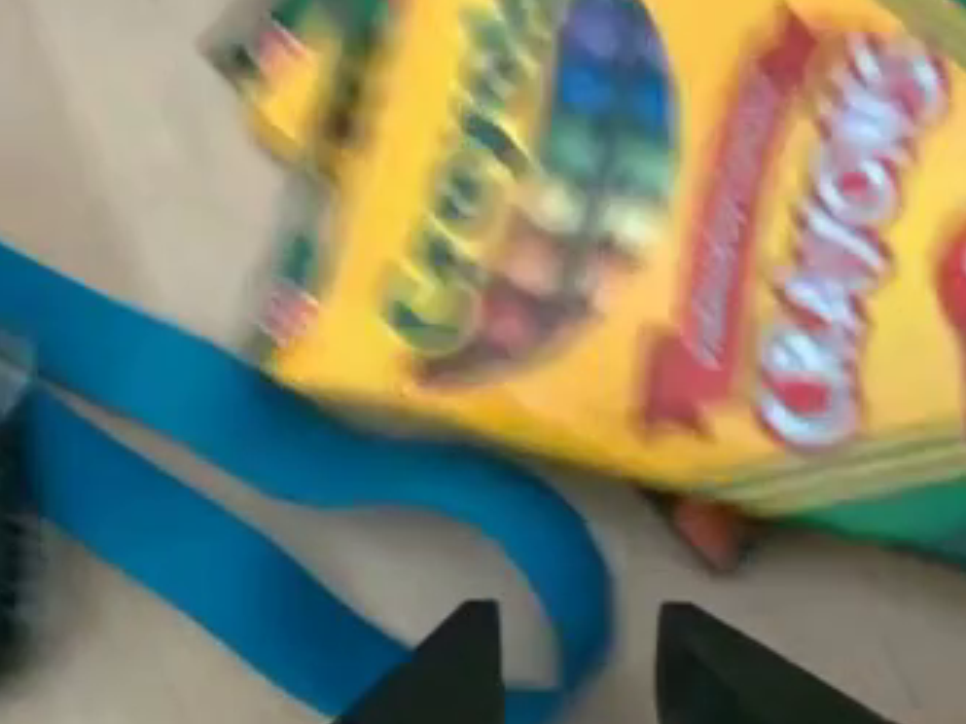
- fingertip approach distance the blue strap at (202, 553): 3.0 cm
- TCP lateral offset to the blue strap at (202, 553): 5.4 cm left
